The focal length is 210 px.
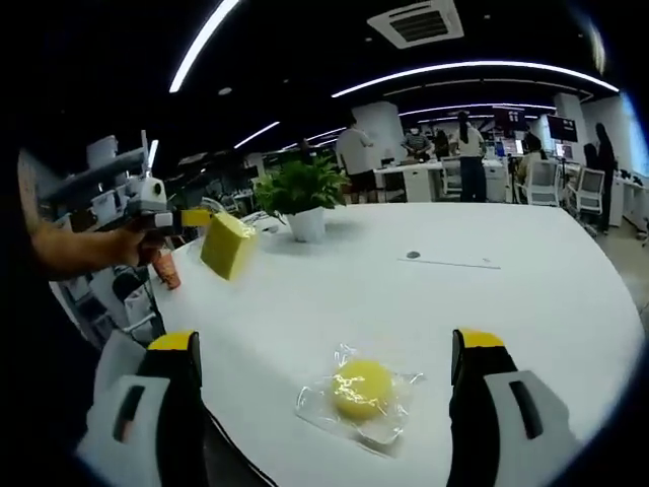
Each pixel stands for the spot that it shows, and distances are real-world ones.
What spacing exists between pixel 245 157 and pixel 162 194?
608.4cm

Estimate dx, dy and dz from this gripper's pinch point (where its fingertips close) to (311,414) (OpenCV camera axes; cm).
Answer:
(-3.1, 17.8, 8.7)

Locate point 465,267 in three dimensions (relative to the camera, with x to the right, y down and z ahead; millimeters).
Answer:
(337, 67, 434)

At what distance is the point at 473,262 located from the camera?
0.44 metres

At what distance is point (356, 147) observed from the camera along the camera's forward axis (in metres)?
2.94

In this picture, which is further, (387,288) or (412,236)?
(412,236)

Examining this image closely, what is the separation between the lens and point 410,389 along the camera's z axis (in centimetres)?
21.9

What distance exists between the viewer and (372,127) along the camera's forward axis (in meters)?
4.86

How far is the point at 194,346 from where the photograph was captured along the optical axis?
8.6 cm

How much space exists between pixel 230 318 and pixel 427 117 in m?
6.40

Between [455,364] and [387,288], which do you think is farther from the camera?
[387,288]

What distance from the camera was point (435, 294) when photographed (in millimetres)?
386

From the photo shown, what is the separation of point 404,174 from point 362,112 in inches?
120.49

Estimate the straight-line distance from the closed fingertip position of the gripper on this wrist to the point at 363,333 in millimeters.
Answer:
251

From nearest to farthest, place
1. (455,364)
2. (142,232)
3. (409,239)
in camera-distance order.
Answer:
(455,364) → (142,232) → (409,239)

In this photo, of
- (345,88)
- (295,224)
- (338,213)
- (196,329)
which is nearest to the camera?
(196,329)

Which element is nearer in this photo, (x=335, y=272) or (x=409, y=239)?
(x=335, y=272)

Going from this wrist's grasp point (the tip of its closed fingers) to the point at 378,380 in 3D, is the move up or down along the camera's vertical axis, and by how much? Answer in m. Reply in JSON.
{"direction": "down", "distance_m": 0.115}

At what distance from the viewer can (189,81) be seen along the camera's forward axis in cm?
191.3

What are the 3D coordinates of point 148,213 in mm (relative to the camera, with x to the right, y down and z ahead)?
(-293, -43, 260)

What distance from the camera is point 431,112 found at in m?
4.63

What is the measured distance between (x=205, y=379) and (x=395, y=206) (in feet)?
3.52

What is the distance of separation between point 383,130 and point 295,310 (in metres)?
5.48

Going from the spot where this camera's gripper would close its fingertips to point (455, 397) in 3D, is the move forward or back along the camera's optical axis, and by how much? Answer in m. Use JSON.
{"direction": "back", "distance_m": 0.073}

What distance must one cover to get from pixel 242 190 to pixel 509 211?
619.9cm

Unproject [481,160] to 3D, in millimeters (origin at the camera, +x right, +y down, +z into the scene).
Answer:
(1898, -968, 1983)

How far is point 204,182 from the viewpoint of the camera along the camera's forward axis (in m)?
5.17
